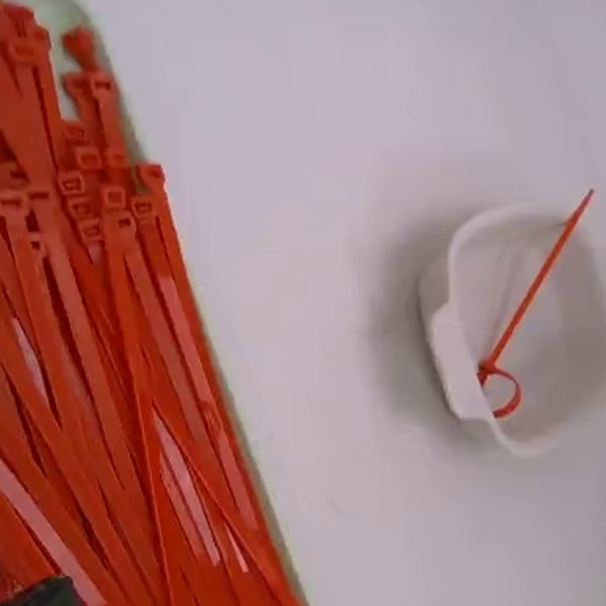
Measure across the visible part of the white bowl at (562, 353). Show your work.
True size ≈ 14.7 cm
Edge pixels: (491, 210), (561, 437)
Size in pixels = sqrt((561 - 491)^2 + (437 - 210)^2) = 238 px
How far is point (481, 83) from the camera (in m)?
0.447
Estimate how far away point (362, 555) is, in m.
0.304
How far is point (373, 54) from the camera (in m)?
0.365
